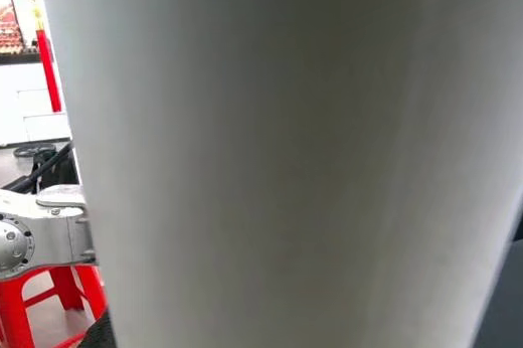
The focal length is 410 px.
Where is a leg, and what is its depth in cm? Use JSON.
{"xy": [294, 227], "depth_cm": 4.3}
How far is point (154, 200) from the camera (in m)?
0.046
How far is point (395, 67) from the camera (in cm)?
3.7
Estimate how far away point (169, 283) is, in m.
0.050
